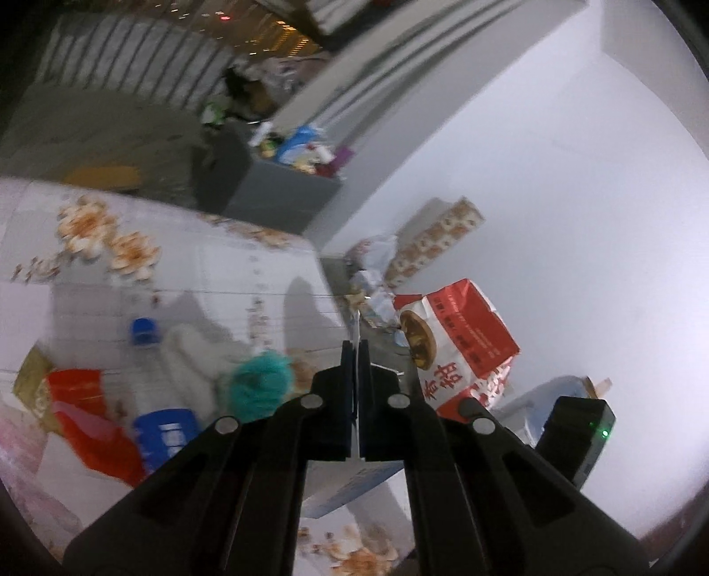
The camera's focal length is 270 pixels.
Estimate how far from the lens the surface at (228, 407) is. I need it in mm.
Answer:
It's roughly 221 millimeters from the lens.
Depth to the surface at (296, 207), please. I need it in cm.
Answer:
Depth: 121.2 centimeters.
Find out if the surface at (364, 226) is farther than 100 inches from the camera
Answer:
no
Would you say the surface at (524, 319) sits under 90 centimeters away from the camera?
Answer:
no
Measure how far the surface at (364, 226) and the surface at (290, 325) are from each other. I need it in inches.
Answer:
Roughly 47.7 inches.
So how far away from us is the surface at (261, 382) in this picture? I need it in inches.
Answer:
I'd say 9.1 inches.
